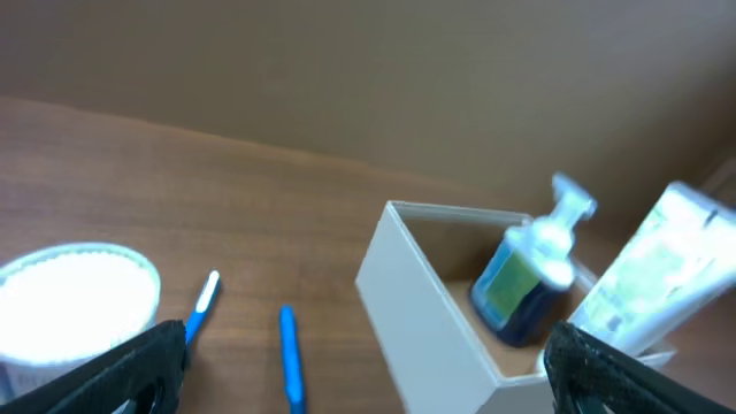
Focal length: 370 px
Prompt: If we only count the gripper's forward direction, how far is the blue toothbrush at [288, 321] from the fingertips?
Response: Roughly 17.0 cm ahead of the tips.

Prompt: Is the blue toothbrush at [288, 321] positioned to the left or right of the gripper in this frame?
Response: Left, judging by the image.

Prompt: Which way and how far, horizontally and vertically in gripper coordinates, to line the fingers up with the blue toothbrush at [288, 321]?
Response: It's 6.8 cm to the left and 15.2 cm down.

